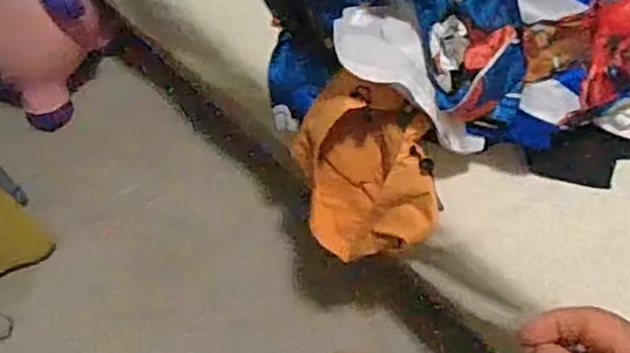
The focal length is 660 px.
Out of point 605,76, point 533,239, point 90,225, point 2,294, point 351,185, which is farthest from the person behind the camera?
point 90,225

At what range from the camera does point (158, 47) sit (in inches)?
41.24

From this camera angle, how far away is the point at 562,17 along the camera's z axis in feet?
2.126

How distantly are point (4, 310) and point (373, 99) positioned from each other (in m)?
0.742

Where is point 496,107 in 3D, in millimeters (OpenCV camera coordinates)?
(183, -70, 666)

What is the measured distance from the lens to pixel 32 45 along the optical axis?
117.2cm

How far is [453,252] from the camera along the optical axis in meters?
0.754

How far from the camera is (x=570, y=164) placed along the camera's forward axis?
72.0 cm

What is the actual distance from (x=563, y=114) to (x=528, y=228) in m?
0.132

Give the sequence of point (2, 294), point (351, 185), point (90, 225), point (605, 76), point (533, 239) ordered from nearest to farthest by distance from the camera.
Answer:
point (605, 76)
point (533, 239)
point (351, 185)
point (2, 294)
point (90, 225)

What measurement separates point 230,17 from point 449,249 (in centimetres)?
53.1

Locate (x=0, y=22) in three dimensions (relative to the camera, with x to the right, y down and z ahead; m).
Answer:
(-0.542, -0.265, 1.139)

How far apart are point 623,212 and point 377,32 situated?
32.4 cm

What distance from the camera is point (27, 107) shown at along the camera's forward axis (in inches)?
46.60

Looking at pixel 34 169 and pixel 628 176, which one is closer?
pixel 628 176

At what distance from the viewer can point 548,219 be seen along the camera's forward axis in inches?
28.08

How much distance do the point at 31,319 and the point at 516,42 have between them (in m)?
0.884

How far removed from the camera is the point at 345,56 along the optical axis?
0.664 metres

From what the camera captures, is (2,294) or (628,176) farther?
(2,294)

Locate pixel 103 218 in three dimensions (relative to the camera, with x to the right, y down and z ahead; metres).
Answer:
(-0.386, 0.077, 1.207)

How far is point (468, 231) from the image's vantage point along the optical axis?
734 mm

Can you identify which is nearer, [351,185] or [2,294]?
[351,185]
